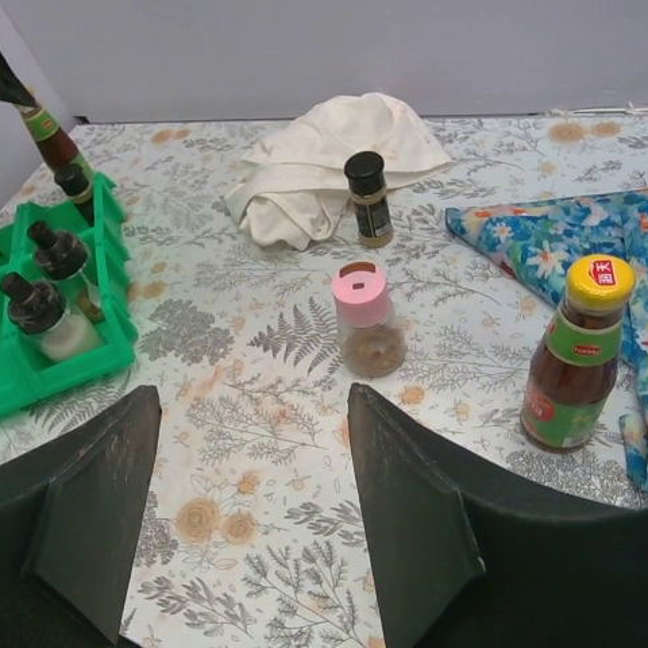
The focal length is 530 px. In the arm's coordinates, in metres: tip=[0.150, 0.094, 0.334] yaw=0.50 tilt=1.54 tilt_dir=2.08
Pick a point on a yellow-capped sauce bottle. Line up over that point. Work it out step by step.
Yellow-capped sauce bottle: at (575, 358)
Where the gripper would land: (385, 611)
Error right in the picture ≈ 0.148 m
Error up in the picture ≈ 0.113 m
Picture right, in the arm's axes = (cos(yaw), sin(yaw)) = (cos(0.50), sin(0.50)) = (0.878, 0.479)
Picture up, in the arm's axes = (-sin(yaw), cos(yaw)) = (-0.479, 0.878)
Move = error right × picture right + error up × picture up = 0.148 × (0.878, 0.479) + 0.113 × (-0.479, 0.878) = (0.076, 0.170) m
Target = tip + move = (0.150, 0.094) + (0.076, 0.170) = (0.226, 0.264) m
Length of the move = √(0.076² + 0.170²) = 0.186 m
Lined up before moving (within 0.02 m)? 0.186 ≥ 0.02, so no
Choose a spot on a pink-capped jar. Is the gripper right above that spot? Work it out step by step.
Pink-capped jar: at (369, 323)
Where the gripper would land: (385, 611)
Error right in the picture ≈ 0.025 m (as if seen from straight overhead; perspective puts the point's pixel left of the landing spot)
Error up in the picture ≈ 0.208 m
Picture right, in the arm's axes = (cos(yaw), sin(yaw)) = (cos(0.50), sin(0.50)) = (0.878, 0.479)
Picture up, in the arm's axes = (-sin(yaw), cos(yaw)) = (-0.479, 0.878)
Move = error right × picture right + error up × picture up = 0.025 × (0.878, 0.479) + 0.208 × (-0.479, 0.878) = (-0.078, 0.195) m
Target = tip + move = (0.150, 0.094) + (-0.078, 0.195) = (0.072, 0.289) m
Length of the move = √((-0.078)² + 0.195²) = 0.210 m
Lined up (within 0.02 m)? 0.210 ≥ 0.02, so no
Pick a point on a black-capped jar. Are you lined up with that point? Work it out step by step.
Black-capped jar: at (362, 169)
Where the gripper would land: (385, 611)
Error right in the picture ≈ 0.043 m (as if seen from straight overhead; perspective puts the point's pixel left of the landing spot)
Error up in the picture ≈ 0.383 m
Picture right, in the arm's axes = (cos(yaw), sin(yaw)) = (cos(0.50), sin(0.50)) = (0.878, 0.479)
Picture up, in the arm's axes = (-sin(yaw), cos(yaw)) = (-0.479, 0.878)
Move = error right × picture right + error up × picture up = 0.043 × (0.878, 0.479) + 0.383 × (-0.479, 0.878) = (-0.146, 0.357) m
Target = tip + move = (0.150, 0.094) + (-0.146, 0.357) = (0.004, 0.451) m
Length of the move = √((-0.146)² + 0.357²) = 0.386 m
Lined up (within 0.02 m)? 0.386 ≥ 0.02, so no
